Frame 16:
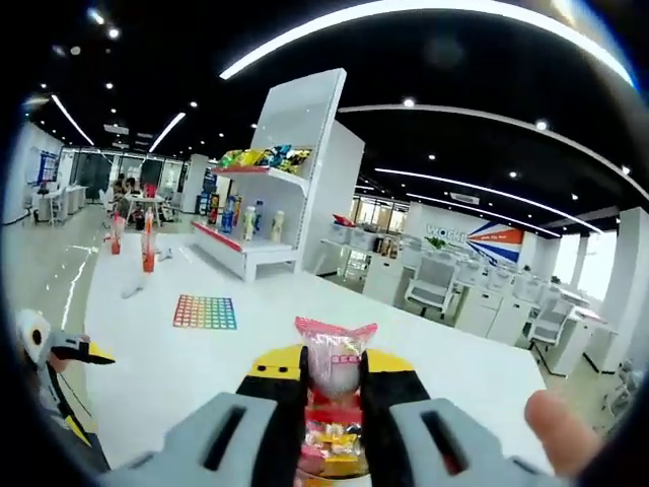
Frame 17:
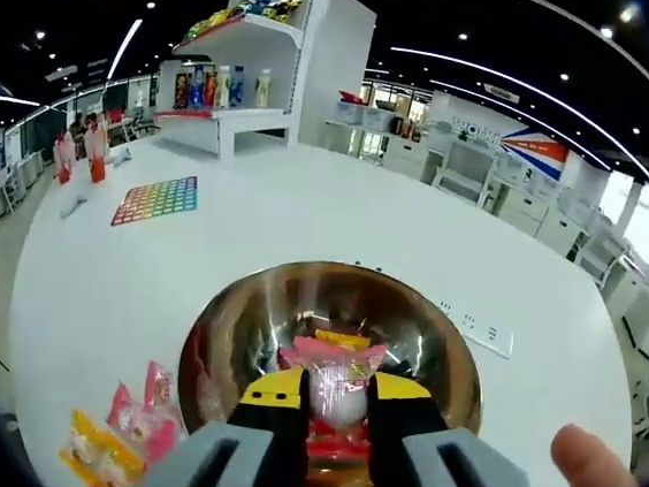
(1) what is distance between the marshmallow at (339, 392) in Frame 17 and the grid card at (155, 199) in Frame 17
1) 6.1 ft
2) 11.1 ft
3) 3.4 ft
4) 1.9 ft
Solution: 4)
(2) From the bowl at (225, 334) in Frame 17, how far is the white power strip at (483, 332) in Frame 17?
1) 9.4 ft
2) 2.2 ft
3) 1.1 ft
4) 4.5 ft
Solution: 3)
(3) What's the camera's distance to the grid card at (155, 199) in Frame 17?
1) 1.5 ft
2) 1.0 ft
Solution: 1)
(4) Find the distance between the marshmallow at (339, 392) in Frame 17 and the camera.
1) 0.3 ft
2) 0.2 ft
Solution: 1)
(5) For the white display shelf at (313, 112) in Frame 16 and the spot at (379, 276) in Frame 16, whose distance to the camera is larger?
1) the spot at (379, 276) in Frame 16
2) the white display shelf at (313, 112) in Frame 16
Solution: 1)
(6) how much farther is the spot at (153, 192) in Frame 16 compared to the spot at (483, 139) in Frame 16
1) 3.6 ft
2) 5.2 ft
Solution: 2)
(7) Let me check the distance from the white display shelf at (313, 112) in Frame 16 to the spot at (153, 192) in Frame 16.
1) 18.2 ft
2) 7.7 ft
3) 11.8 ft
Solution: 1)
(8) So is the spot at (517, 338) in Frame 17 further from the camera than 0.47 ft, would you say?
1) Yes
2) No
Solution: 1)
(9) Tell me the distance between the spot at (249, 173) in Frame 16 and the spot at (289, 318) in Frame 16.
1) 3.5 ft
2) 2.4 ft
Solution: 2)
